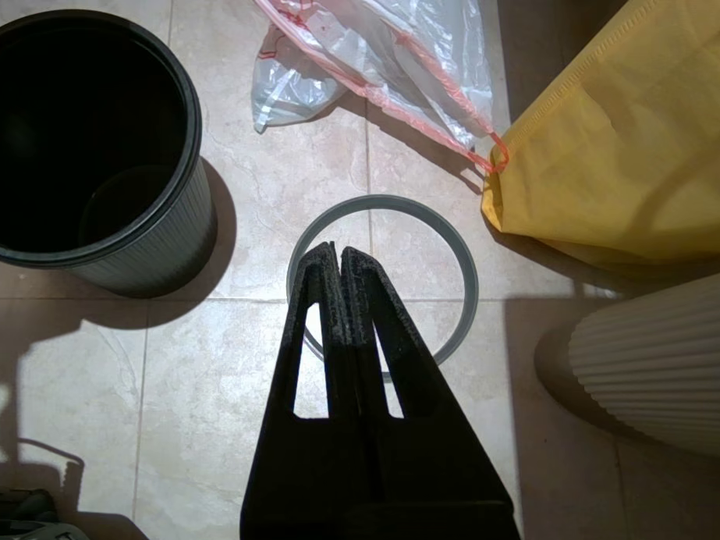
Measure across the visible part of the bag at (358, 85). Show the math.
True size ≈ 31.8 cm
Endpoints: (253, 85), (490, 85)
Size in the image = 490 − 253 = 237 px
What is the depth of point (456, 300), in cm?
66.3
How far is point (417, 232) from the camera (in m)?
0.68
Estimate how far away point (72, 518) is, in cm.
61.0
